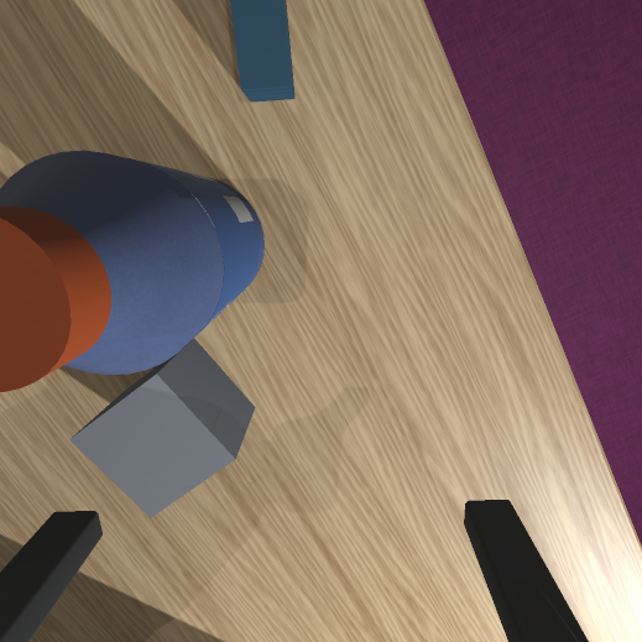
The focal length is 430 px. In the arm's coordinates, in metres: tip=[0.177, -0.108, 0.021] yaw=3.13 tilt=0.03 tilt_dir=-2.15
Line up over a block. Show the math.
Block: at (261, 37)
Where the gripper would land: (309, 350)
Offset right in the image: about -0.010 m
Offset up in the image: about 0.122 m
Image right, in the arm's axes = (cos(yaw), sin(yaw)) = (cos(3.13), sin(3.13)) = (-1.000, 0.012)
Image up, in the arm's axes = (-sin(yaw), cos(yaw)) = (-0.012, -1.000)
Move = offset right * image right + offset up * image up = -0.010 * (-1.000, 0.012) + 0.122 * (-0.012, -1.000) = (0.009, -0.122) m
New position = tip + move = (0.177, -0.108) + (0.009, -0.122) = (0.186, -0.230) m
Distance to move = sqrt(0.009^2 + (-0.122)^2) = 0.122 m
Already lined up (within 0.02 m)? 0.122 >= 0.02, so no
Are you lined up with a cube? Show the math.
Cube: at (168, 429)
Where the gripper would land: (309, 350)
Offset right in the image: about -0.052 m
Offset up in the image: about -0.015 m
Image right, in the arm's axes = (cos(yaw), sin(yaw)) = (cos(3.13), sin(3.13)) = (-1.000, 0.012)
Image up, in the arm's axes = (-sin(yaw), cos(yaw)) = (-0.012, -1.000)
Move = offset right * image right + offset up * image up = -0.052 * (-1.000, 0.012) + (-0.015) * (-0.012, -1.000) = (0.052, 0.014) m
New position = tip + move = (0.177, -0.108) + (0.052, 0.014) = (0.229, -0.094) m
Distance to move = sqrt(0.052^2 + 0.014^2) = 0.054 m
Lined up (within 0.02 m)? 0.054 >= 0.02, so no
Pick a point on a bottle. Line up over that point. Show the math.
Bottle: at (114, 264)
Where the gripper would land: (309, 350)
Offset right in the image: about -0.031 m
Offset up in the image: about 0.055 m
Image right, in the arm's axes = (cos(yaw), sin(yaw)) = (cos(3.13), sin(3.13)) = (-1.000, 0.012)
Image up, in the arm's axes = (-sin(yaw), cos(yaw)) = (-0.012, -1.000)
Move = offset right * image right + offset up * image up = -0.031 * (-1.000, 0.012) + 0.055 * (-0.012, -1.000) = (0.030, -0.055) m
New position = tip + move = (0.177, -0.108) + (0.030, -0.055) = (0.207, -0.163) m
Distance to move = sqrt(0.030^2 + (-0.055)^2) = 0.063 m
Already lined up (within 0.02 m)? 0.063 >= 0.02, so no
